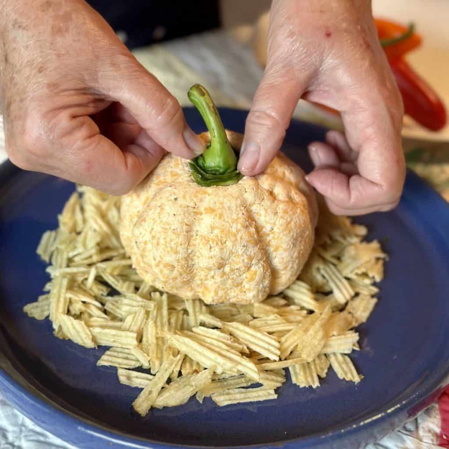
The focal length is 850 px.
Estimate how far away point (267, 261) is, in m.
0.487
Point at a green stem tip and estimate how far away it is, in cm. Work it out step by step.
Position in the image: (217, 148)
Endpoints: (201, 86), (221, 185)
Apparent size = sqrt((221 - 201)**2 + (185 - 86)**2) = 101 px
Real size ~ 5.6 cm
Distance = focal length * real size / apparent size = 850 * 5.6 / 101 = 47.1 cm
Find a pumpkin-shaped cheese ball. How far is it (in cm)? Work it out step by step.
Position in the image: (220, 229)
Endpoints: (120, 232), (314, 227)
Apparent size = sqrt((314 - 120)**2 + (232 - 227)**2) = 194 px
Real size ~ 10.9 cm
Distance = focal length * real size / apparent size = 850 * 10.9 / 194 = 47.8 cm
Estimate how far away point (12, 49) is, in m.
0.441
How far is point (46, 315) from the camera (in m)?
0.494
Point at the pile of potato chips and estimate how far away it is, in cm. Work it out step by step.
Position in the image: (196, 327)
Endpoints: (26, 305), (363, 322)
Apparent size = sqrt((363 - 26)**2 + (322 - 305)**2) = 337 px
Real size ~ 19.5 cm
Distance = focal length * real size / apparent size = 850 * 19.5 / 337 = 49.2 cm
